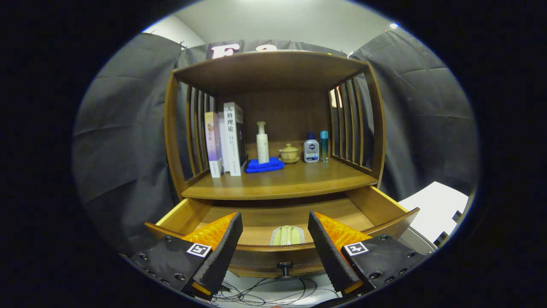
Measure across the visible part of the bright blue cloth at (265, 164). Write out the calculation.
Physical size ~ 12.8 cm
Edges: (247, 167), (283, 162)
Size in pixels = sqrt((283 - 247)**2 + (167 - 162)**2) = 36 px
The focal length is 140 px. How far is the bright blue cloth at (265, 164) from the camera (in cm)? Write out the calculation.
Distance from the camera = focal length * physical size / size in pixels = 140 * 12.8 / 36 = 49.8 cm
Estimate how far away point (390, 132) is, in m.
0.783
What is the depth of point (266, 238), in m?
0.284
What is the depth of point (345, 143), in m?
0.495
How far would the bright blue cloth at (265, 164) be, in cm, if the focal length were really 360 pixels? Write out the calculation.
Distance from the camera = focal length * physical size / size in pixels = 360 * 12.8 / 36 = 128.0 cm
